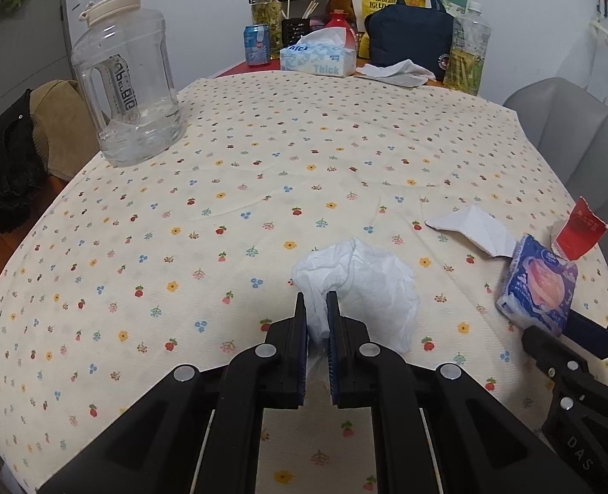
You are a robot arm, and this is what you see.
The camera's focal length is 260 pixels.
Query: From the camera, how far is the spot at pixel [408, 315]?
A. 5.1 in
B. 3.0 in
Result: A. 5.1 in
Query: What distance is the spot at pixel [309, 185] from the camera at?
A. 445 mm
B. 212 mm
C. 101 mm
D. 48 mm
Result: B. 212 mm
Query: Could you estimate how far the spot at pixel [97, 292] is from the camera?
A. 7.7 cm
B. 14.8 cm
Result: B. 14.8 cm
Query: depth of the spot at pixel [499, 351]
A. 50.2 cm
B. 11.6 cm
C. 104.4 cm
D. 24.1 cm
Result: B. 11.6 cm
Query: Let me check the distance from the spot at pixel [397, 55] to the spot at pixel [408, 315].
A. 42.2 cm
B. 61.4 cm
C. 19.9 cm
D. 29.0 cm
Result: B. 61.4 cm
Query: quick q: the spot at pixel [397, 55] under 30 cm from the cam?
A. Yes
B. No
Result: B. No
